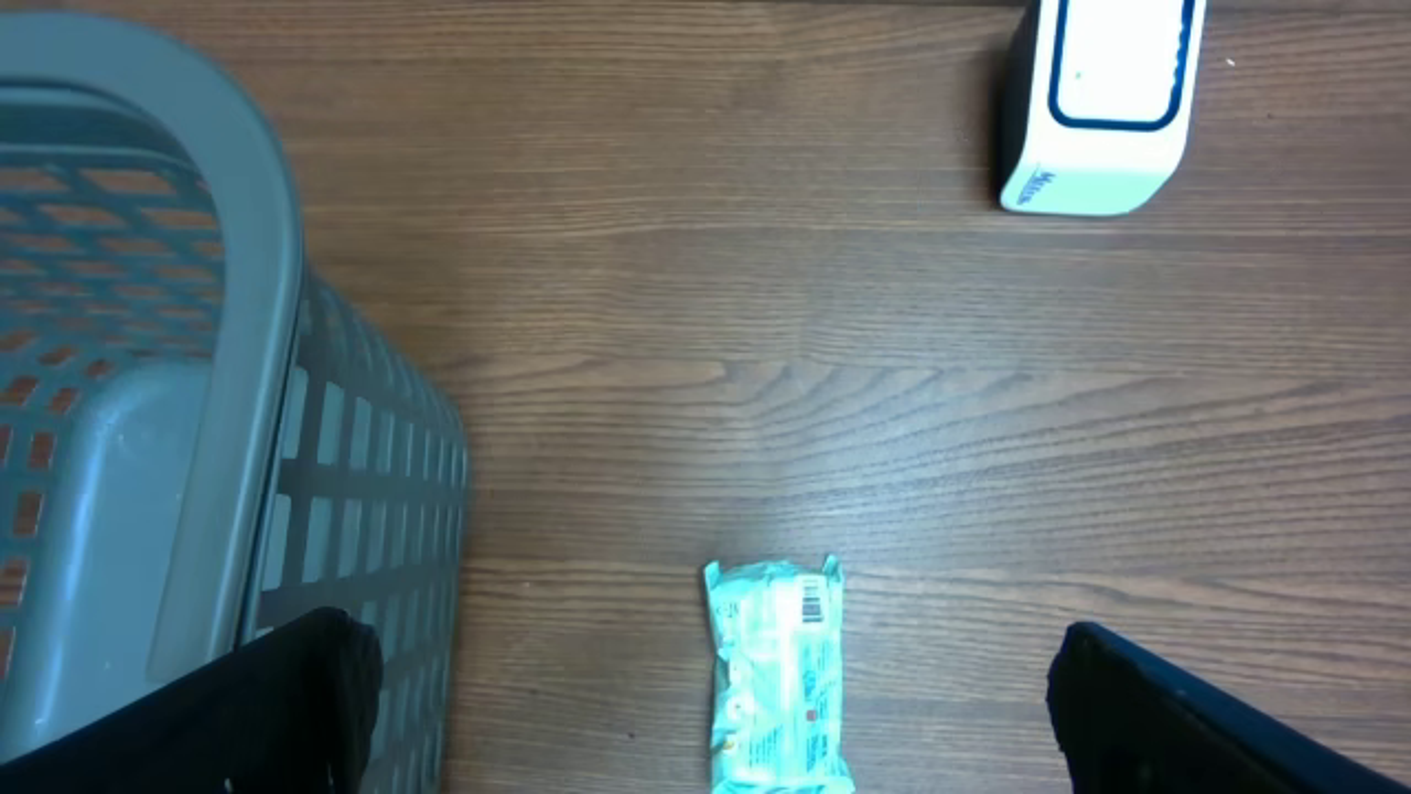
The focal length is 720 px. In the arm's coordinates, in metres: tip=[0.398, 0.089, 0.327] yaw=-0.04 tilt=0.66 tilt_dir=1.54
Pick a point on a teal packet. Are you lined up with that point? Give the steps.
Teal packet: at (772, 598)
Spot straight below the gripper: (710, 571)
Error right in the picture ~ 0.035 m
Error up in the picture ~ -0.015 m
Picture right, in the arm's axes = (cos(yaw), sin(yaw)) = (cos(-0.04), sin(-0.04)) = (0.999, -0.040)
Picture up, in the arm's axes = (-sin(yaw), cos(yaw)) = (0.040, 0.999)
Move = error right * picture right + error up * picture up = 0.035 * (0.999, -0.040) + (-0.015) * (0.040, 0.999) = (0.034, -0.016) m
New position = tip + move = (0.398, 0.089) + (0.034, -0.016) = (0.432, 0.073) m
Length of the move = sqrt(0.034**2 + (-0.016)**2) = 0.038 m
Lined up (within 0.02 m)? 0.038 >= 0.02, so no
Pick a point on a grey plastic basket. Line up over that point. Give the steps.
Grey plastic basket: at (232, 444)
Spot straight below the gripper: (710, 571)
Error right in the picture ~ -0.100 m
Error up in the picture ~ 0.034 m
Picture right, in the arm's axes = (cos(yaw), sin(yaw)) = (cos(-0.04), sin(-0.04)) = (0.999, -0.040)
Picture up, in the arm's axes = (-sin(yaw), cos(yaw)) = (0.040, 0.999)
Move = error right * picture right + error up * picture up = -0.100 * (0.999, -0.040) + 0.034 * (0.040, 0.999) = (-0.099, 0.038) m
New position = tip + move = (0.398, 0.089) + (-0.099, 0.038) = (0.299, 0.127) m
Length of the move = sqrt((-0.099)**2 + 0.038**2) = 0.106 m
Lined up before the move (within 0.02 m)? 0.106 >= 0.02, so no
